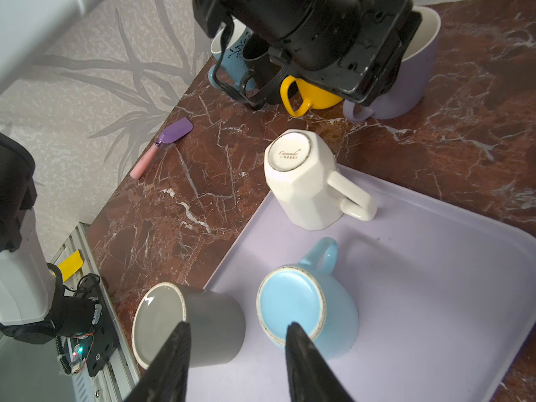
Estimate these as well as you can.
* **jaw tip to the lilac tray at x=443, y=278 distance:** 238 millimeters.
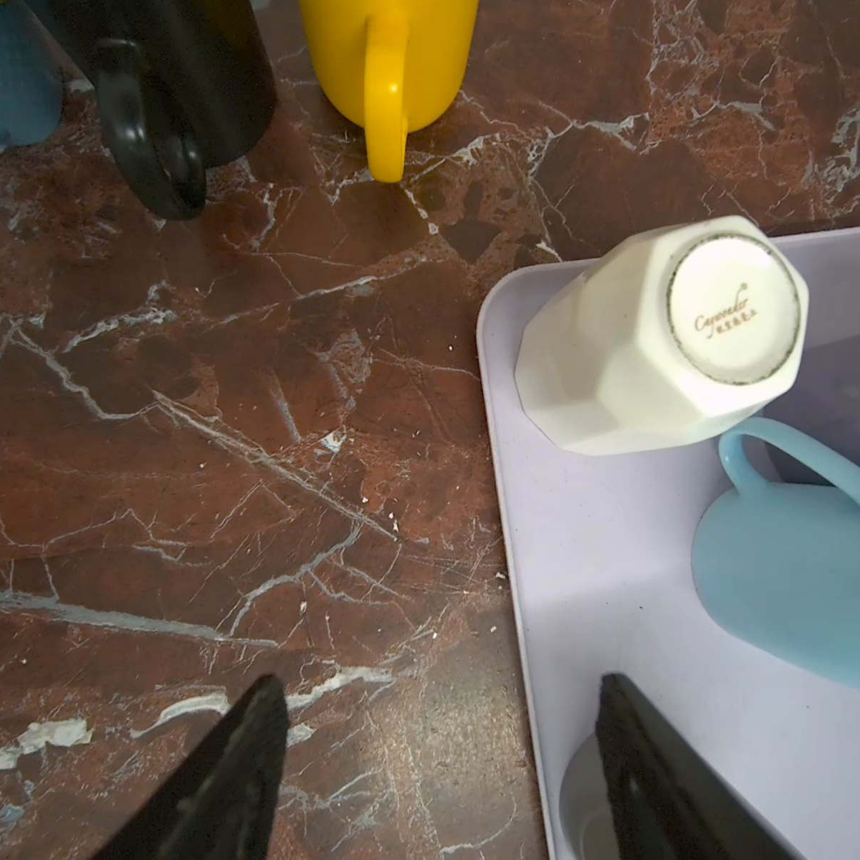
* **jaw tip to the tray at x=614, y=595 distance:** 190 millimeters.
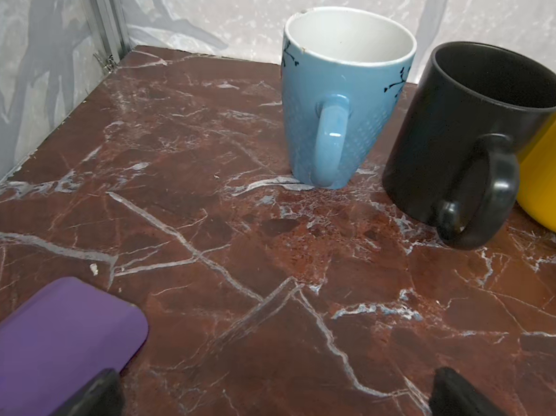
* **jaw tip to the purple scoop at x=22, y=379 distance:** 120 millimeters.
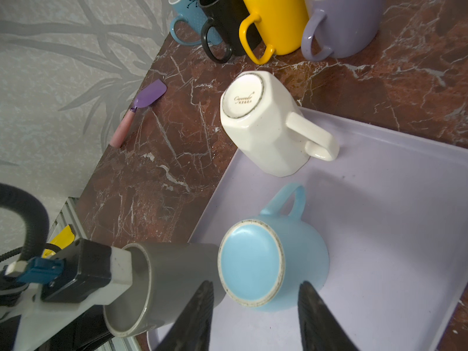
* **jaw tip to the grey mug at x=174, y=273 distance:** 135 millimeters.
